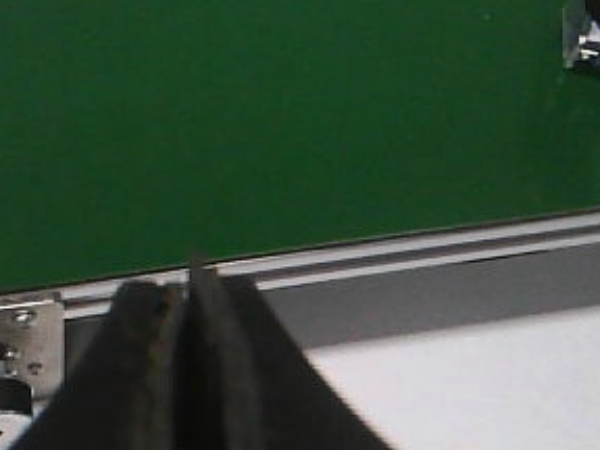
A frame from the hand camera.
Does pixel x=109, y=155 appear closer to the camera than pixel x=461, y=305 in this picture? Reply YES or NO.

YES

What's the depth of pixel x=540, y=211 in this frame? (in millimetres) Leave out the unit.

361

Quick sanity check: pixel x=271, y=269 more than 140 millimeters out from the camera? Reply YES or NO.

YES

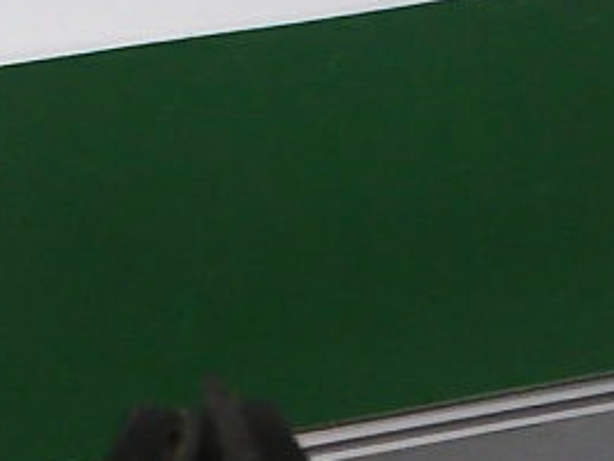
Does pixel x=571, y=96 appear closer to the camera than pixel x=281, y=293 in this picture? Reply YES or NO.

NO

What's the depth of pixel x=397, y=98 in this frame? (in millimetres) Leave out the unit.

374

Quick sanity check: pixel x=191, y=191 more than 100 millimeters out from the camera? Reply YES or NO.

YES

